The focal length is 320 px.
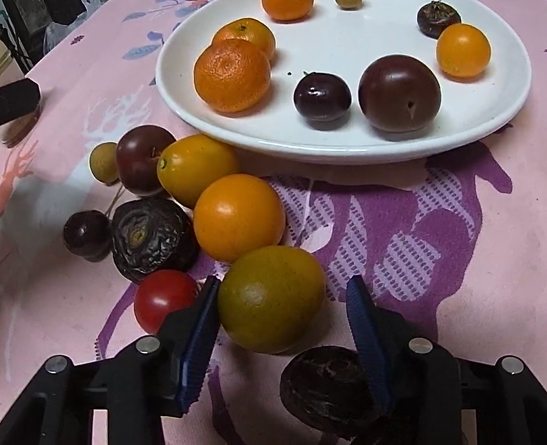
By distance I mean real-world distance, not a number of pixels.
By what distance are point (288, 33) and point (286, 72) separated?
0.195 feet

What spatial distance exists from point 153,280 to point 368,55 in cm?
19.5

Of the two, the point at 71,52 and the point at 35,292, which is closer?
the point at 35,292

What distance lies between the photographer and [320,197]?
0.494ft

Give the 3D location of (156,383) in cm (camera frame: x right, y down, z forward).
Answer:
(-2.9, 4.1, 7.0)

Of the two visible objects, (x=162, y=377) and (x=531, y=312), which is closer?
(x=162, y=377)

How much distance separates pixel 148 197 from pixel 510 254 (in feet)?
0.568

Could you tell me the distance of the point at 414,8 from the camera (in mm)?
215

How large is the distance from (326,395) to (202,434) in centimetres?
5.9

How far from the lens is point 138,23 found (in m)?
0.339

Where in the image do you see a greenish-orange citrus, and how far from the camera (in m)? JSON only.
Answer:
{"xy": [271, 299], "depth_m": 0.102}

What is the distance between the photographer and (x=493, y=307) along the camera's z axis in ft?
0.351

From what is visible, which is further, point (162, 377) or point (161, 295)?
point (161, 295)

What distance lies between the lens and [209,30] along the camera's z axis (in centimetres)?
23.0

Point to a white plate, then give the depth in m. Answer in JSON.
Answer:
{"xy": [336, 155], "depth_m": 0.119}

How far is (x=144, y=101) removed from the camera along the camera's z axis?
231mm

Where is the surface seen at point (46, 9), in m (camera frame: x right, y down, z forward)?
(-1.123, -0.999, 1.008)

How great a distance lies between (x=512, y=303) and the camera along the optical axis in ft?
0.344

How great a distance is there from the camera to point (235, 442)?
4.13 inches

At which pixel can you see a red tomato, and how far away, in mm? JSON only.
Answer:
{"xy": [163, 299], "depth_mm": 116}
